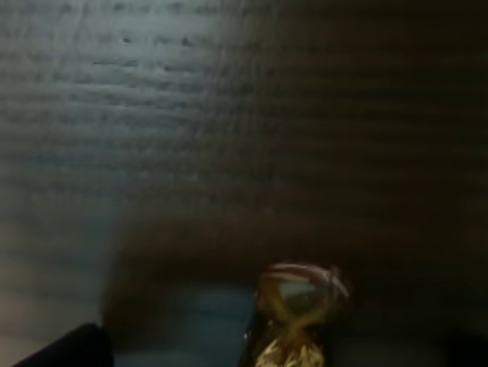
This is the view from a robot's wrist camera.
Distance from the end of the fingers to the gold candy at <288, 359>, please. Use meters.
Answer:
~0.013 m
